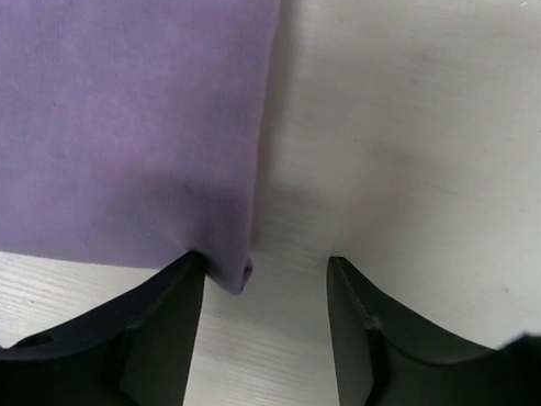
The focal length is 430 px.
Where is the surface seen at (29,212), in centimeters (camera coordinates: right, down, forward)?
(-8.6, 0.3, 15.5)

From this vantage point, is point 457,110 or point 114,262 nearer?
point 457,110

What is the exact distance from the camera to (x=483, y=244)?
134 mm

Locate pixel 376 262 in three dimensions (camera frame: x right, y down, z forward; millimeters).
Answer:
(36, 20, 144)

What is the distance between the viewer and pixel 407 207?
5.22 inches

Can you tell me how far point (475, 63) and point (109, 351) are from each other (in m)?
0.106

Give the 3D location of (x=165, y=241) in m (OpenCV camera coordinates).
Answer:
(-0.037, 0.014, 0.150)

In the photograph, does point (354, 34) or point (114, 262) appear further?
point (114, 262)

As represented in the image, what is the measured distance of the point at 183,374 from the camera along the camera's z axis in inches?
4.74

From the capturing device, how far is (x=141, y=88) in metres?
0.127

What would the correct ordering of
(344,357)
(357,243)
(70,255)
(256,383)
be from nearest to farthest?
(344,357) → (357,243) → (70,255) → (256,383)

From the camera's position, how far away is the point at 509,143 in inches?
4.62

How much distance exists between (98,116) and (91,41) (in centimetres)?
2.2

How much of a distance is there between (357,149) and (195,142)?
4.8 cm

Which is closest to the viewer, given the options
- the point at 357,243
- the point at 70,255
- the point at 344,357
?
the point at 344,357

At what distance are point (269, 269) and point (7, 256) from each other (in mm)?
107

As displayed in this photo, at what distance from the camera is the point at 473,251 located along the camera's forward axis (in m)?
0.136

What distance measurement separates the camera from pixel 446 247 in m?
0.137

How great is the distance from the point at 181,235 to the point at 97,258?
38 millimetres

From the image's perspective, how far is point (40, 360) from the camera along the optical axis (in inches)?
2.03

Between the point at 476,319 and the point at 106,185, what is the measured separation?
0.449 ft

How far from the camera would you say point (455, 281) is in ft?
0.470

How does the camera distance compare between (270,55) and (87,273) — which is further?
(87,273)
